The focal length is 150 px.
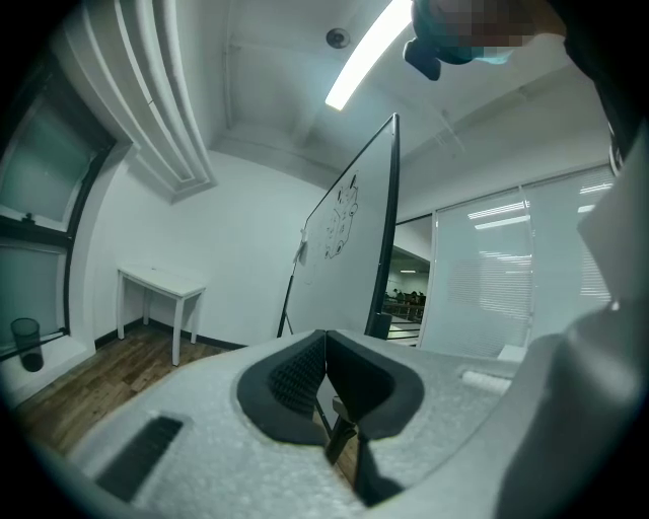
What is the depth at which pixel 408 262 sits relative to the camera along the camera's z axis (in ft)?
10.983

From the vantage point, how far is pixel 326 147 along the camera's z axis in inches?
97.40

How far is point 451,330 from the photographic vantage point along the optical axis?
1298 millimetres

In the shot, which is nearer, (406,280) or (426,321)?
(426,321)

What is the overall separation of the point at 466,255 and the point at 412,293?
7.287 feet

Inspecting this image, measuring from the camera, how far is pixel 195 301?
1.508 meters

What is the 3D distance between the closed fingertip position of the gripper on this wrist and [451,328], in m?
1.977

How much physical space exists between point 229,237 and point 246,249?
0.889 feet

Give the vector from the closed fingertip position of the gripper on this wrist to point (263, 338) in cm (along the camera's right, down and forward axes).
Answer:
(-82.3, 102.6, 170.4)

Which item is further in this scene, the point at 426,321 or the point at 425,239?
the point at 425,239

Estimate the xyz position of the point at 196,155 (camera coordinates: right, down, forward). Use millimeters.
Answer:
(-1350, -1069, 1148)

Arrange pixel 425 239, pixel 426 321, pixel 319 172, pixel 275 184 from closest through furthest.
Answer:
pixel 426 321, pixel 275 184, pixel 319 172, pixel 425 239

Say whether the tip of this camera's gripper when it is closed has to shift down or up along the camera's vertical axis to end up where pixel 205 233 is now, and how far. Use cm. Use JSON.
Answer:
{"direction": "up", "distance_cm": 34.5}

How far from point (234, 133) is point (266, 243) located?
1983mm

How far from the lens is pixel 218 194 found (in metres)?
1.706

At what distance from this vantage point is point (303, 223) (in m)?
2.123

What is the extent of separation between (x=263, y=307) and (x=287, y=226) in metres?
1.126

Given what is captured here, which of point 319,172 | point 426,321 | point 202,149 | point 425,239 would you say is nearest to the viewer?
point 202,149

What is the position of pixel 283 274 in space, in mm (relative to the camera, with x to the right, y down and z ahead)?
(-543, 229, 1972)

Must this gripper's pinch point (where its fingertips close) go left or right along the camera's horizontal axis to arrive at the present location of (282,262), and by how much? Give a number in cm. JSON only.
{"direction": "left", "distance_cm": 56.4}

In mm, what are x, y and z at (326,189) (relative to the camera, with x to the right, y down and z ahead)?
(23, -1120, 2397)

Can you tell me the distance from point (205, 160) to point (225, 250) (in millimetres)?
1070

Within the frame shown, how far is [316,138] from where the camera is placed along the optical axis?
92.15 inches

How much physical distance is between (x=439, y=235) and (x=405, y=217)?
760 mm

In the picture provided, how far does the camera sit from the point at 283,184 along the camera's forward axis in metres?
2.054

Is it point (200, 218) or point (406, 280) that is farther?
point (406, 280)

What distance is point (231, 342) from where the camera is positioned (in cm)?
165.4
